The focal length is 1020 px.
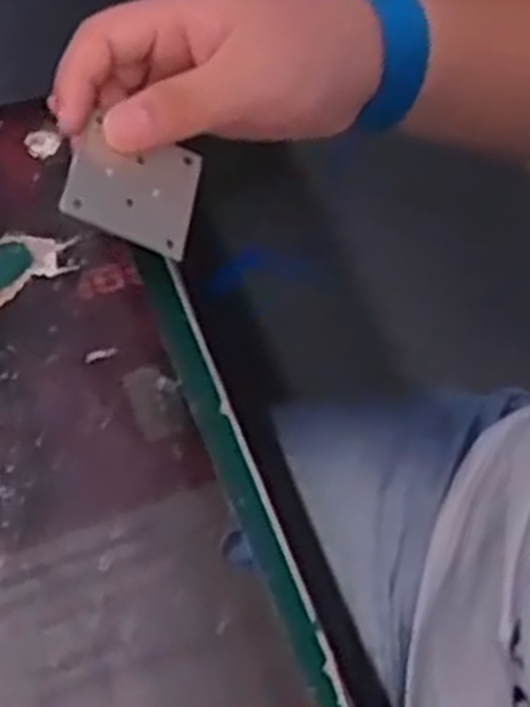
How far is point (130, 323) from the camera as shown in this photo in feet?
1.172

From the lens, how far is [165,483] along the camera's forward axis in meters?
0.335

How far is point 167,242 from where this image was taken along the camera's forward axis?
0.333 meters

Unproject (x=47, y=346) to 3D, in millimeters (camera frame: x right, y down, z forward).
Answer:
(-75, -2, 350)

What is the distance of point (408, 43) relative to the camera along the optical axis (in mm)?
368

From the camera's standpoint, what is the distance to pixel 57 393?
1.124 ft

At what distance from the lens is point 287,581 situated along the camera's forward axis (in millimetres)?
331

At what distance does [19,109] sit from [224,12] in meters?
0.096

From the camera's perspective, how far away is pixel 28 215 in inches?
14.53

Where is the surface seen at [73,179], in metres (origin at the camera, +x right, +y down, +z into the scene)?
(-0.062, -0.056, 0.324)

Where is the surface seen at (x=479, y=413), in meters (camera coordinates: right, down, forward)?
(0.109, 0.029, 0.561)

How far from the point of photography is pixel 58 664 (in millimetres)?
308

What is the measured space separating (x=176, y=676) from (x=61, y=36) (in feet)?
0.806

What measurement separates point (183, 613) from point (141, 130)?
0.151m

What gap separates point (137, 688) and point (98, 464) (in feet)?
0.219

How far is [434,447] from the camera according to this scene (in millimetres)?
536
